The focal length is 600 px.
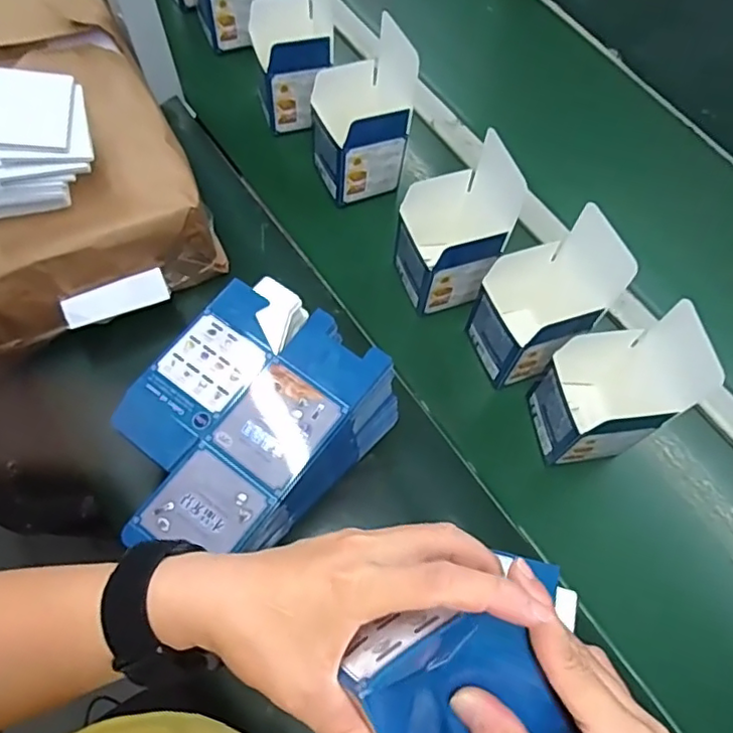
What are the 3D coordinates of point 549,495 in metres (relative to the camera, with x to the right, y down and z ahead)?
(0.196, 0.139, 0.634)

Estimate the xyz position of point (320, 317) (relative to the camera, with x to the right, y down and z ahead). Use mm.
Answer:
(-39, -41, 512)

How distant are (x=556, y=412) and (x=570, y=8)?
0.634m

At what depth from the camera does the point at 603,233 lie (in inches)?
20.53

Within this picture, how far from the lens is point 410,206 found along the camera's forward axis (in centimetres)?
61.8

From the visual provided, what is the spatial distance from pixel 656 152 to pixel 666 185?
4.8cm

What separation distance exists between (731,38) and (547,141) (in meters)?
0.288

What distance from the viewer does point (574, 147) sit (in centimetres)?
79.3

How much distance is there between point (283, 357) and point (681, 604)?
453 millimetres

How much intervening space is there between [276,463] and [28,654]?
0.214 m

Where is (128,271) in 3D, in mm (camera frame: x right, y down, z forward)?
(-239, -95, 607)

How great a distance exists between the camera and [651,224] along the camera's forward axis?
0.742 meters

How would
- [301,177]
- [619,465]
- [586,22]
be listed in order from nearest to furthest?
1. [619,465]
2. [301,177]
3. [586,22]

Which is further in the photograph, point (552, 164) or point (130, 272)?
point (552, 164)

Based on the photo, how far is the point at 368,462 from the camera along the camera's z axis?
59.8 cm

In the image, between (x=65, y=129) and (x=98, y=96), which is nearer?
(x=65, y=129)

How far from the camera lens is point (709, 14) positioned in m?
0.821

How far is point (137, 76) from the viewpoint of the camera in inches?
26.09

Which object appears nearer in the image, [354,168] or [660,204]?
[354,168]

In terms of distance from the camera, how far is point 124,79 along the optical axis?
652 mm

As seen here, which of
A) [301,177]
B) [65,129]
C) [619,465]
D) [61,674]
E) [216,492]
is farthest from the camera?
[301,177]

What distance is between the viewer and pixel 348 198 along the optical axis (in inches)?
28.32

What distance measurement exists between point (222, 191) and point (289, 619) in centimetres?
58.4
